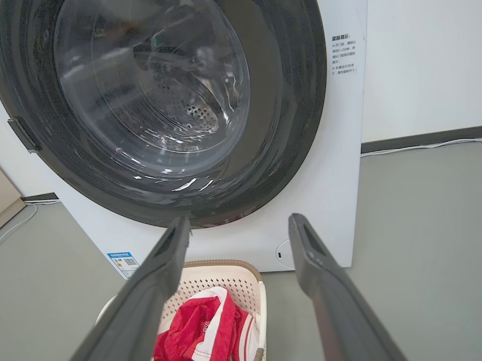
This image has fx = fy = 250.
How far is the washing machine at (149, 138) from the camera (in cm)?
40.2
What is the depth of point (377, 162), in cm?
84.2
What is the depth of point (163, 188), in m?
0.45
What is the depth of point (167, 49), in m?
0.36
